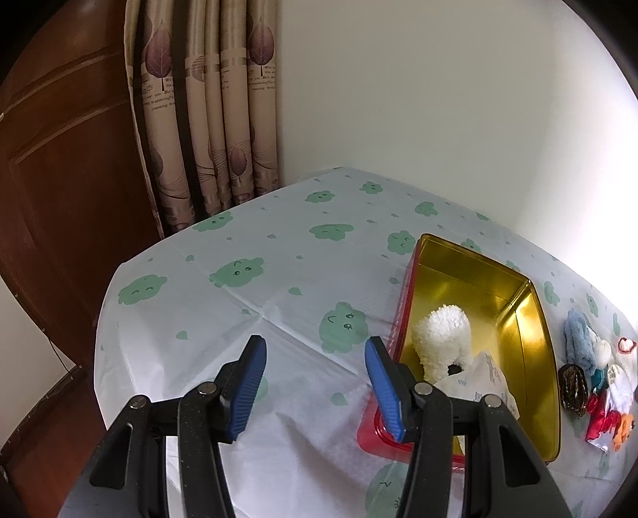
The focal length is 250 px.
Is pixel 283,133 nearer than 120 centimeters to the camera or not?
Yes.
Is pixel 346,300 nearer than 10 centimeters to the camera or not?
No.
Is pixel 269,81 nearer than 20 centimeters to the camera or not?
No.
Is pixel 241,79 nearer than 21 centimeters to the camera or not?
No.
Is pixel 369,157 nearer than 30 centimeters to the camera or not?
No.
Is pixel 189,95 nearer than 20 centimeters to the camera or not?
No.
